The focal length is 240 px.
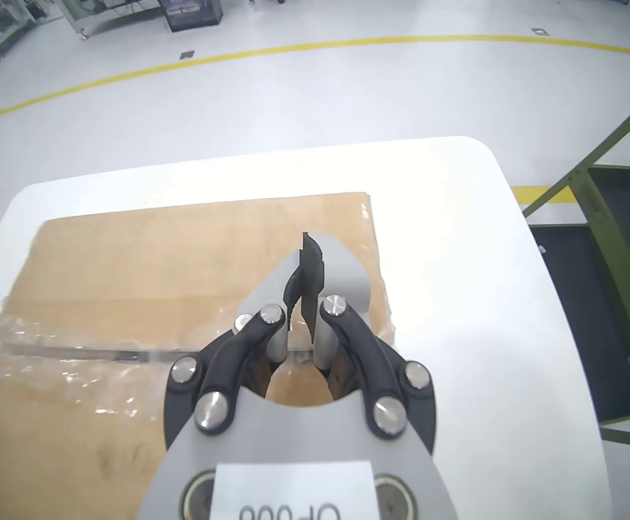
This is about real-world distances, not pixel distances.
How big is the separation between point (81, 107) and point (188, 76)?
865mm

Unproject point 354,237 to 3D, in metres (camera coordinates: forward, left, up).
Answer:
(0.174, -0.035, 0.011)

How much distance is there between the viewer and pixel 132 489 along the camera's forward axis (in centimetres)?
12.4

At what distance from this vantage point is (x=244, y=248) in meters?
0.179

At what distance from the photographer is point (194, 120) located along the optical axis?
145.3cm

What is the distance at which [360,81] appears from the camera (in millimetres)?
1511

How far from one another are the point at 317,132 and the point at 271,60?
85.4 cm

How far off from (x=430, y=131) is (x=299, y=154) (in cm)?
123.1

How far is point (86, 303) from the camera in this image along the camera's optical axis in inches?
6.72

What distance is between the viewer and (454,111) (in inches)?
53.19

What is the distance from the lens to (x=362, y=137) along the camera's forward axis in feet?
4.270

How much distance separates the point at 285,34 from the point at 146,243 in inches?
95.19

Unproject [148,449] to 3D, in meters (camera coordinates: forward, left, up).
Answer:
(0.132, 0.094, -0.118)

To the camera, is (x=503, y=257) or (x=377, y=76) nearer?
(x=503, y=257)

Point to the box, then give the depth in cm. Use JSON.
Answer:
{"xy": [146, 256], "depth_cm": 18.4}

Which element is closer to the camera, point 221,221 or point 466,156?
point 221,221

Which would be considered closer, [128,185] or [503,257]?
[503,257]

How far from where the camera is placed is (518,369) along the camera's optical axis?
10.44 inches
